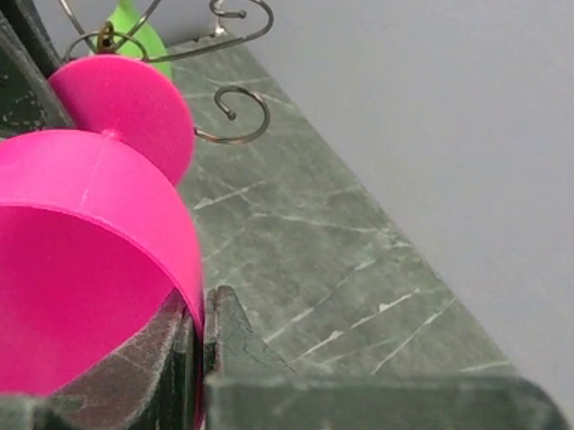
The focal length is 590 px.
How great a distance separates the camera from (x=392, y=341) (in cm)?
68.2

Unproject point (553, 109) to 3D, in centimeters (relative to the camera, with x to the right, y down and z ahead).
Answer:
(23.4, -9.3, 54.2)

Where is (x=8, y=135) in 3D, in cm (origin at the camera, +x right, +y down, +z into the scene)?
(-12.0, -3.4, 24.2)

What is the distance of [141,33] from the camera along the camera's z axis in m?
0.495

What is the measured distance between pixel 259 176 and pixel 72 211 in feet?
2.211

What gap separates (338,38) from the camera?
0.741 m

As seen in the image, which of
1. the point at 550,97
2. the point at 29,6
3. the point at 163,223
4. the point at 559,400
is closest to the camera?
the point at 163,223

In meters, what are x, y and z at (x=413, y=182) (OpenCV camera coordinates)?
(0.150, -0.038, 0.727)

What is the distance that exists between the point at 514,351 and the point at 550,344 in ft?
0.181

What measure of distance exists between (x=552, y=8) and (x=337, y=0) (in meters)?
0.276

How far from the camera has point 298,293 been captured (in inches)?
27.24

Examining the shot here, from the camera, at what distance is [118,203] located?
12.2 centimetres

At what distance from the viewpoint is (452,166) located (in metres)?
0.667

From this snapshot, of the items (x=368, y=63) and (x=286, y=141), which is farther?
(x=286, y=141)

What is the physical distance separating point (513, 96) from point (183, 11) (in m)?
0.538

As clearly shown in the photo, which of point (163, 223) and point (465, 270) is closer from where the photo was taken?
point (163, 223)

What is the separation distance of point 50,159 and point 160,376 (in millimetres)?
72

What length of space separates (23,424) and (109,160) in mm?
118

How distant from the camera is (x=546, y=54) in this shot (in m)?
0.528

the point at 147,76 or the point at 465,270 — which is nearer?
the point at 147,76

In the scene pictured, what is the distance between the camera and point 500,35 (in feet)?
1.827

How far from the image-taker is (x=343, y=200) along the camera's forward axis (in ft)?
2.581

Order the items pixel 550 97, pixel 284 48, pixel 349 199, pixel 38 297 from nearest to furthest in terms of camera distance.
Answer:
pixel 38 297 → pixel 550 97 → pixel 349 199 → pixel 284 48
